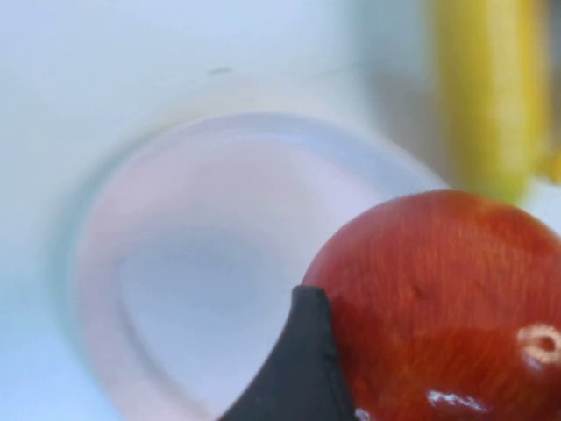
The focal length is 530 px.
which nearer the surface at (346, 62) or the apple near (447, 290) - The apple near (447, 290).
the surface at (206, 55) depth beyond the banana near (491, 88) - 3.3 centimeters.
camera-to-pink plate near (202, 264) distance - 24.8 centimeters.
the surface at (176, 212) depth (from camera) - 24.3 centimeters.
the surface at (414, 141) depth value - 22.2 centimeters.
